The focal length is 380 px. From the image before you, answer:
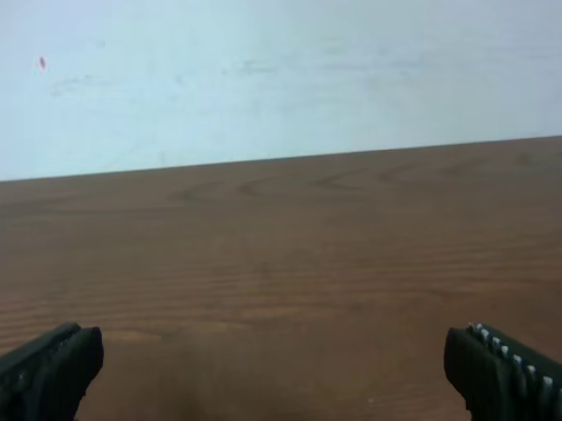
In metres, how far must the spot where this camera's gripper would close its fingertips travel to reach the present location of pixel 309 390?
0.198

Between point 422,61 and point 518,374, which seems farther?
point 422,61

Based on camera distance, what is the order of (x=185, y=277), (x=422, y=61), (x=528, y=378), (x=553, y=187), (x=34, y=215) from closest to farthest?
(x=528, y=378)
(x=185, y=277)
(x=34, y=215)
(x=553, y=187)
(x=422, y=61)

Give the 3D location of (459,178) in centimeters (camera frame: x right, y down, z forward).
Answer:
(26.2, -4.7, 55.9)

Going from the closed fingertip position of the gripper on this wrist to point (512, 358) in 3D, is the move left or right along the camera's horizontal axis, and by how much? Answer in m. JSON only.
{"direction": "right", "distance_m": 0.049}

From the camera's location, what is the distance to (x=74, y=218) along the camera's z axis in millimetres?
473

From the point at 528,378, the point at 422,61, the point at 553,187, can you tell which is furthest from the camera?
the point at 422,61

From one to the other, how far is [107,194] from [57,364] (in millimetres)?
487

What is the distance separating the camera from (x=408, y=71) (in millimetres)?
599

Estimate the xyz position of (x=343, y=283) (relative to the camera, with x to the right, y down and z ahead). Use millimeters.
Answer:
(60, 70, 364)

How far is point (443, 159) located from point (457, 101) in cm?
10.9

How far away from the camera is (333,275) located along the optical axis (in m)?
0.374

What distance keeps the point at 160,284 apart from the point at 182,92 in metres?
0.310

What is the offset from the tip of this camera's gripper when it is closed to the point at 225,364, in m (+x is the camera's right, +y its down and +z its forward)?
(-0.040, 0.083, 0.192)

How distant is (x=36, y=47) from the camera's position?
49.5 centimetres

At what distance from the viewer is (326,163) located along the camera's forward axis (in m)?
0.611

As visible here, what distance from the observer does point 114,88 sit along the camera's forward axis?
0.535 meters

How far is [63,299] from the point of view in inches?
13.67

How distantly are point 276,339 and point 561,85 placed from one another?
0.682 m

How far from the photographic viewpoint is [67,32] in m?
0.492

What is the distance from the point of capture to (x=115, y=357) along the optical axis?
293mm

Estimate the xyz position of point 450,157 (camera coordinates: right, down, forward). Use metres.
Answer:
(0.277, -0.087, 0.624)

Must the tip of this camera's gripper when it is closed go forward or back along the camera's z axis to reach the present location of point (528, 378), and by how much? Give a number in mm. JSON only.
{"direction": "back", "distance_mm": 23}

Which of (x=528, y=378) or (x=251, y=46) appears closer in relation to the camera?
(x=528, y=378)

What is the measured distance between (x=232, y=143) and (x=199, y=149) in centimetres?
5.2

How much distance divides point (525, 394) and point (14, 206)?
591 mm

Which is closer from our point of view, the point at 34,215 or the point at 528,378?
the point at 528,378
